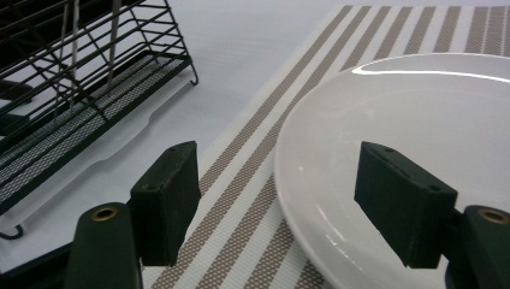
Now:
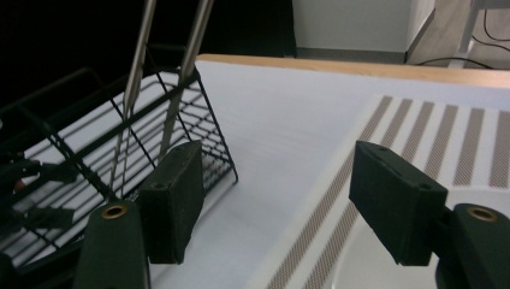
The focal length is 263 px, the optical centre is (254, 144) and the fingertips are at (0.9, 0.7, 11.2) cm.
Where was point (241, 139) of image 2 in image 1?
[203, 51]
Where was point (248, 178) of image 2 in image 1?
[209, 80]
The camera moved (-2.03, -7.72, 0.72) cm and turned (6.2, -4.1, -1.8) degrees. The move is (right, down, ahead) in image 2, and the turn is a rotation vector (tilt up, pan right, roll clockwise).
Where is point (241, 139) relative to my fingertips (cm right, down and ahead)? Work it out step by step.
In image 1: (203, 51)
Lens distortion: small
Corrected for the turn = (203, 51) rotated by (-6.2, 4.1, 1.8) degrees = (226, 82)
Disparity in y = 82 − 139 = -57 px
Pixels from centre = 82 − 144 = -62 px
Depth = (focal length × move down − pixels from centre × move ahead) ÷ disparity = (263 × (-7.72) − (-62) × 0.72) ÷ (-57) = (-2030.36 − (-44.64)) ÷ (-57) = -1985.72 ÷ (-57) = 34.8 cm
Right of the camera = (x − centre x) × depth ÷ focal length = (241 − 254) × 34.8 ÷ 263 = -1.7 cm
Down from the camera = (y − centre y) × depth ÷ focal length = (139 − 144) × 34.8 ÷ 263 = -0.7 cm
Offset = (right, down, depth) − fingertips = (-1.7, -0.7, 34.8) − (0.9, 0.7, 11.2) = (-2.6, -1.4, 23.6) cm
Between the fingers? no
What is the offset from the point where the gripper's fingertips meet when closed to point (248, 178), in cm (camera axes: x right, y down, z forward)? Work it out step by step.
In image 1: (209, 80)
Lens distortion: small
Corrected for the turn = (209, 80) rotated by (-6.2, 4.1, 1.8) degrees = (230, 109)
Disparity in y = 109 − 178 = -69 px
Pixels from centre = 109 − 144 = -35 px
Depth = (focal length × move down − pixels from centre × move ahead) ÷ disparity = (263 × (-7.72) − (-35) × 0.72) ÷ (-69) = (-2030.36 − (-25.2)) ÷ (-69) = -2005.16 ÷ (-69) = 29.1 cm
Right of the camera = (x − centre x) × depth ÷ focal length = (248 − 254) × 29.1 ÷ 263 = -0.7 cm
Down from the camera = (y − centre y) × depth ÷ focal length = (178 − 144) × 29.1 ÷ 263 = 3.8 cm
Offset = (right, down, depth) − fingertips = (-0.7, 3.8, 29.1) − (0.9, 0.7, 11.2) = (-1.6, 3.1, 17.9) cm
Between the fingers? no
